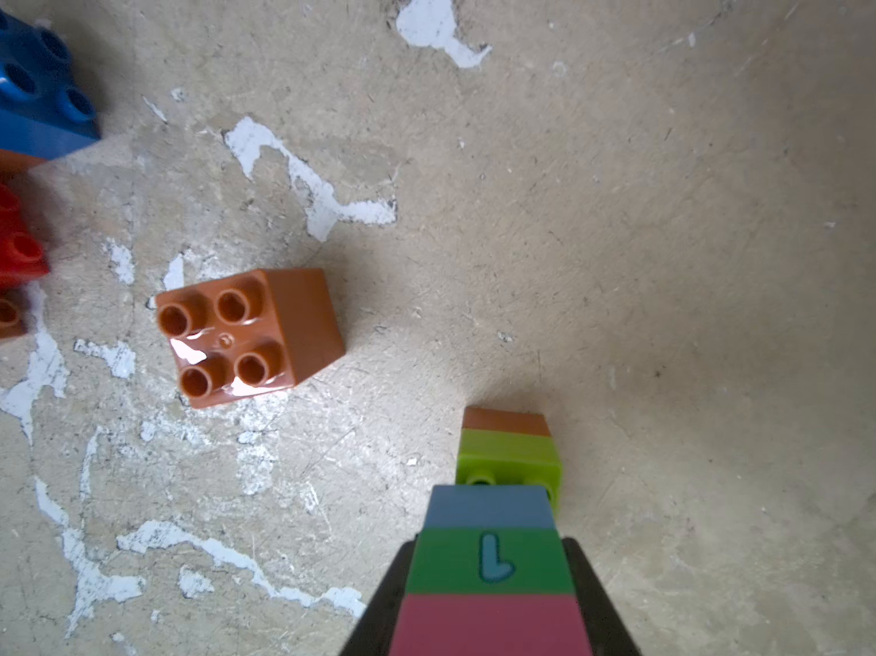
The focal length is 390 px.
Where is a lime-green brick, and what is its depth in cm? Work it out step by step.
Location: (509, 461)
Opposite edges: (457, 462), (561, 475)
Span in the image = sqrt((561 - 457)^2 + (475 - 462)^2) = 105 px
True span ≈ 3.1 cm
Depth = focal length * true span / span in the image = 390 * 3.1 / 105 = 11.5 cm
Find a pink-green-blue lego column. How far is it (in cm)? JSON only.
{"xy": [489, 632], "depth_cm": 6.4}
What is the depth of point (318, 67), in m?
0.13
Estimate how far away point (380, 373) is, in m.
0.15
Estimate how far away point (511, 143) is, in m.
0.13
